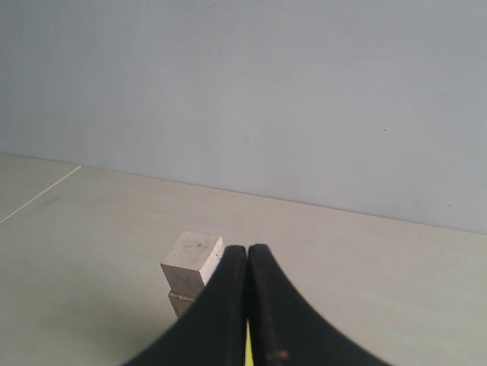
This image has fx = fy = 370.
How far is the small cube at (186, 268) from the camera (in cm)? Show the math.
True span ≈ 5.7 cm
Opposite edges: (173, 291), (206, 234)
Span in pixels = √((206 - 173)² + (291 - 234)²) = 66 px
Depth = focal length × true span / span in pixels = 370 × 5.7 / 66 = 32.0 cm
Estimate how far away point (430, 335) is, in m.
0.458
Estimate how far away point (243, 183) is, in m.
0.765
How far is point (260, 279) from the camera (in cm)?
9.3
